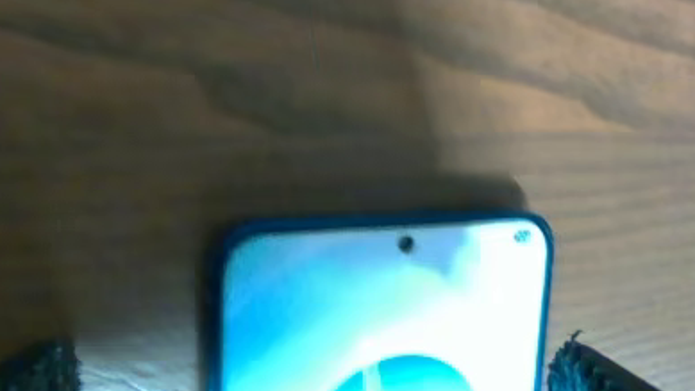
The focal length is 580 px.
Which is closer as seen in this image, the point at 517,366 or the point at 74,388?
the point at 74,388

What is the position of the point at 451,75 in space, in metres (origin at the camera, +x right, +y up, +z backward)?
(0.022, 0.026, -0.125)

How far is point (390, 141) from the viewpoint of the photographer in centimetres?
12.1

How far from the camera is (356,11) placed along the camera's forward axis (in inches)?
4.43

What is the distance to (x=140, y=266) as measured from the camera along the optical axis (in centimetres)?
10.2

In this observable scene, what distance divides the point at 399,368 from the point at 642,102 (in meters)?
0.094

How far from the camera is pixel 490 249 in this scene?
0.125 m

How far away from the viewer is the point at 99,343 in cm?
10.1

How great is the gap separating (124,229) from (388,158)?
0.054 metres

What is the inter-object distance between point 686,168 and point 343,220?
4.29 inches

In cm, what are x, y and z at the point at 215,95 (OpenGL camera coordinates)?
(-2.4, 1.8, -10.3)

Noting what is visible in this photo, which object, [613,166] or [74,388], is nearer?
[74,388]

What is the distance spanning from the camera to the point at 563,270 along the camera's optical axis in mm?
149

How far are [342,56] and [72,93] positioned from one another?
50 mm

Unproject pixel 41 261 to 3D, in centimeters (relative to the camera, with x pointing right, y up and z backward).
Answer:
(-5.1, -1.1, -9.4)

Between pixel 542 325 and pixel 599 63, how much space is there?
65 millimetres

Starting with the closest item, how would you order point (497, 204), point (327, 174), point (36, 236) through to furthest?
1. point (36, 236)
2. point (327, 174)
3. point (497, 204)

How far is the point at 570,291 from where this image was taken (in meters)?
0.151

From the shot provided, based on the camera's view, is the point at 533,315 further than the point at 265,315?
Yes

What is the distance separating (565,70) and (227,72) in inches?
3.23

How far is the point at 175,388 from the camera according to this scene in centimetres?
10.8

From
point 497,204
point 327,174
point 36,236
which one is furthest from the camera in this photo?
point 497,204

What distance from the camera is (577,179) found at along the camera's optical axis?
147 millimetres
